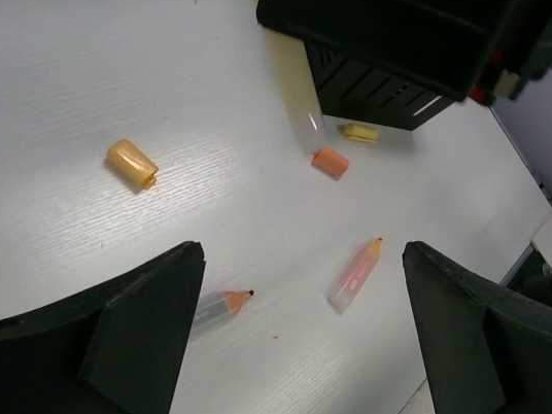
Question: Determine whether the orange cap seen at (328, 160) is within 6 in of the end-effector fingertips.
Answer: No.

